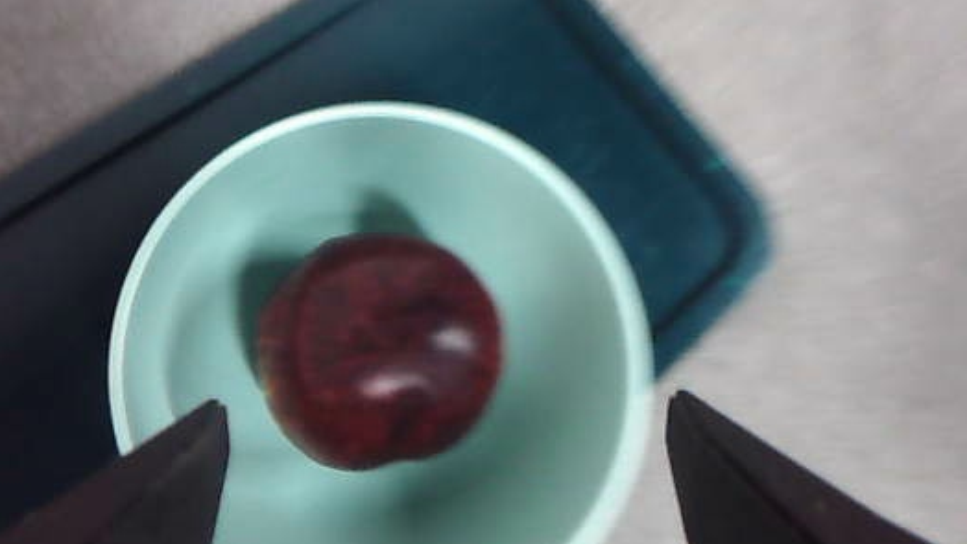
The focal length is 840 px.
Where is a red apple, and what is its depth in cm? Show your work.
Location: (377, 336)
Opposite edges: (259, 370), (499, 326)
Size in the image = √((499 − 259)² + (370 − 326)²) = 244 px
Actual size ≈ 5.7 cm
Depth = focal length × actual size ÷ size in the image = 840 × 5.7 ÷ 244 = 19.6 cm
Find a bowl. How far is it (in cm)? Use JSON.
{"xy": [541, 504], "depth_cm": 20.3}
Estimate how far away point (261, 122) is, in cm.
25.8
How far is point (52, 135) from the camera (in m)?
0.245
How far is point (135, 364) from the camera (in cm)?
18.1
